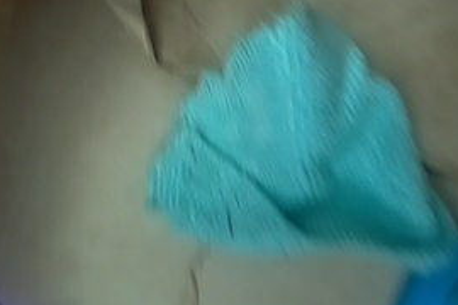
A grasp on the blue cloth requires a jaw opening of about 69 mm.
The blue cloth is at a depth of 149 mm.
